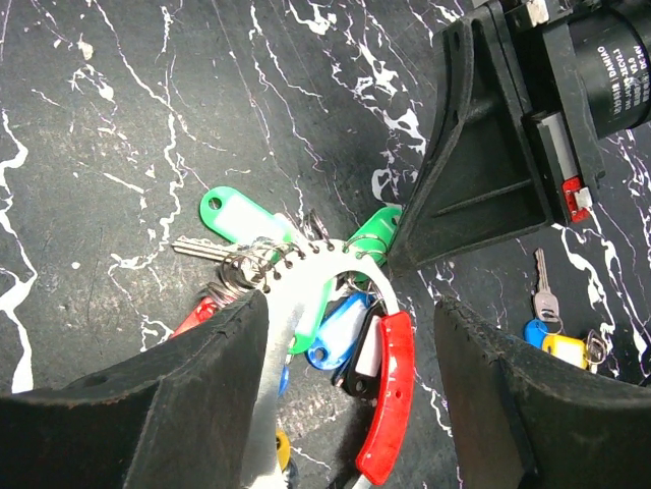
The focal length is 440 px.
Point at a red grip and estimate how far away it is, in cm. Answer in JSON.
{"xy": [383, 443], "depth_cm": 20.8}
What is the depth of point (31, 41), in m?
0.190
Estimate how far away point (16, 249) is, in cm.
16.8
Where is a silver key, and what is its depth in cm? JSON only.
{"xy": [545, 301], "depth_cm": 30.5}
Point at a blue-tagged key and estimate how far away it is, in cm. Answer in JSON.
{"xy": [333, 346], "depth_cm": 21.7}
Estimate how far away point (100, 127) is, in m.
0.195
